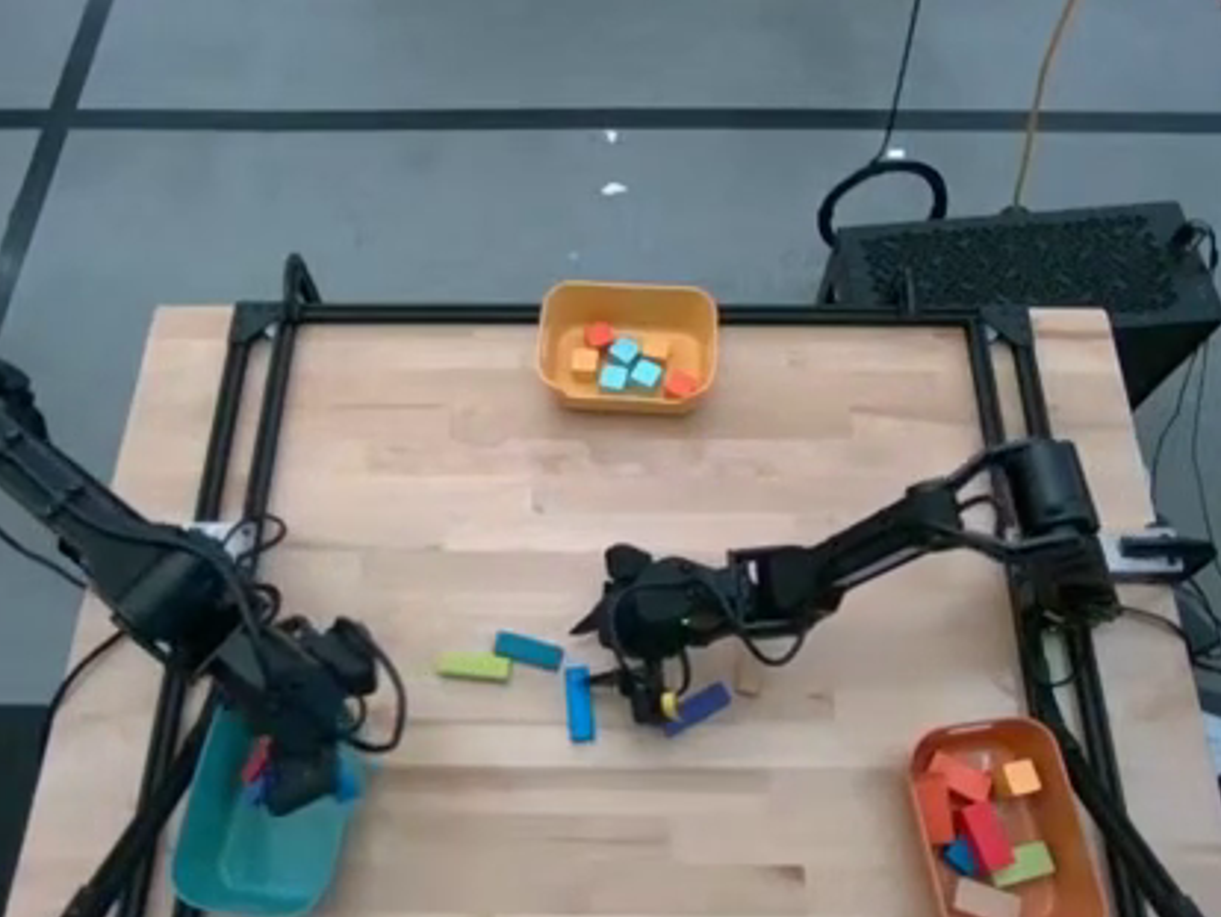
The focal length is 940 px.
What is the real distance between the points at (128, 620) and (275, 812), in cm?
18.6
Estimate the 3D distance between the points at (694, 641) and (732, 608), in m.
0.07
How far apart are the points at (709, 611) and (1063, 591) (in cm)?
34.3
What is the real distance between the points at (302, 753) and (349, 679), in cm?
6.3
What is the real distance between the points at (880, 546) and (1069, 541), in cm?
13.8
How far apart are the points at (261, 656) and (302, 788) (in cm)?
12.8
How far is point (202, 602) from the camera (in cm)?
64.3
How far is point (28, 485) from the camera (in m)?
0.65
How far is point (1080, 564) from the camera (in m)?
0.83
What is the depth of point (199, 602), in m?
0.64
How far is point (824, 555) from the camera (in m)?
0.81
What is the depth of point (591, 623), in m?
0.99
